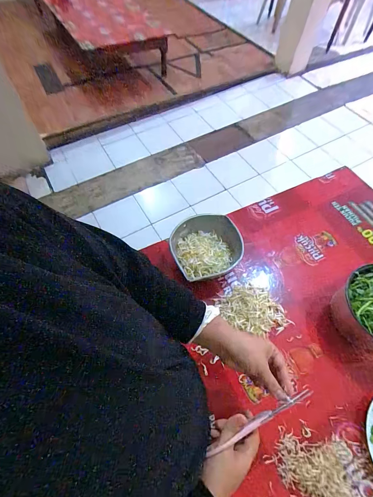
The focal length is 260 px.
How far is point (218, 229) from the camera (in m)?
0.632
